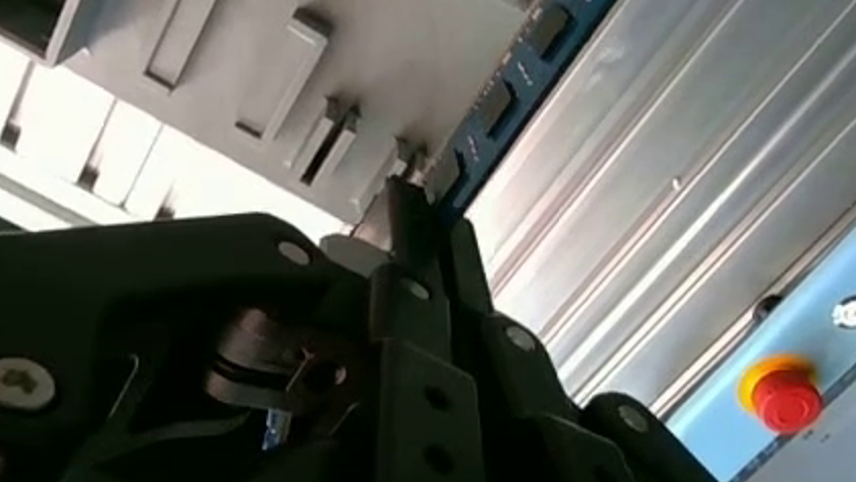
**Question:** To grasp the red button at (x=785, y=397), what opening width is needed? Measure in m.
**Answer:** roughly 0.027 m

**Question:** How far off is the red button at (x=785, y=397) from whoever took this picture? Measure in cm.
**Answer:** roughly 36.8 cm

